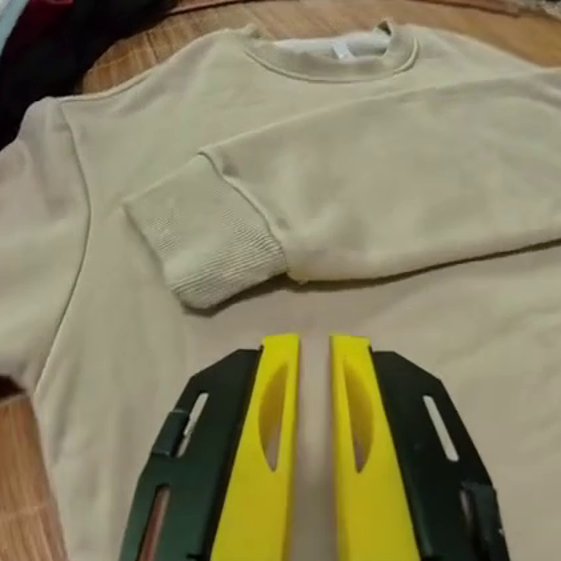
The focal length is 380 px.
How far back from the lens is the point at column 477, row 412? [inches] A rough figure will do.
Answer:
9 in
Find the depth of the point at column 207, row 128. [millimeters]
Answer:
363 mm
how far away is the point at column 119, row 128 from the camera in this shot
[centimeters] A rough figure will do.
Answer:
37 cm
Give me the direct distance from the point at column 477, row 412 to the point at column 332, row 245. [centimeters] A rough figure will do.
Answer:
15 cm
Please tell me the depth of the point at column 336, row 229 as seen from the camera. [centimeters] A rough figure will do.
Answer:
27 cm
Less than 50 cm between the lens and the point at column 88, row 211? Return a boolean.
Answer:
true
